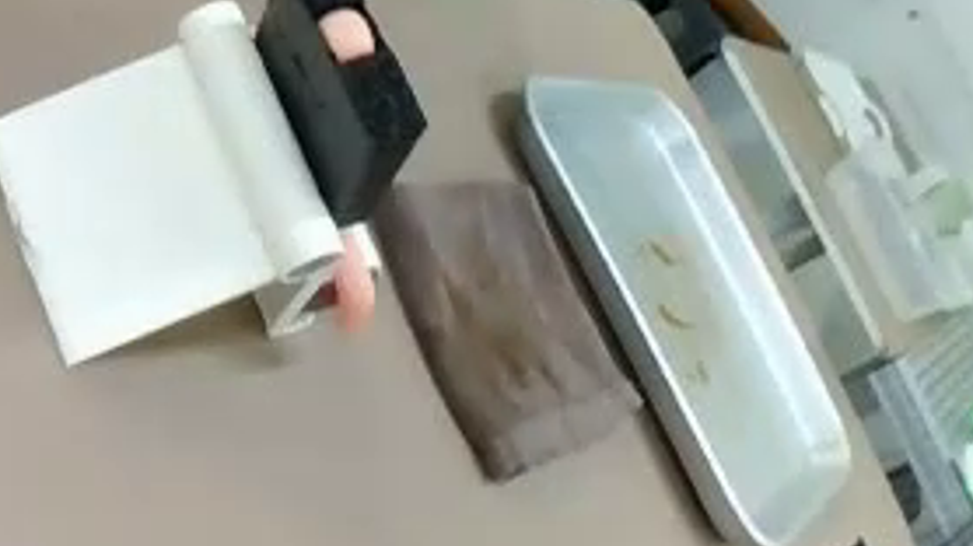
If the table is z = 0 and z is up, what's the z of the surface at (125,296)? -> 2.7 centimeters
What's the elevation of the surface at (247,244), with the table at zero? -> 6.8 centimeters
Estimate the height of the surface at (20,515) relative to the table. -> 0.0 centimeters
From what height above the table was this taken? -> 34.3 centimeters
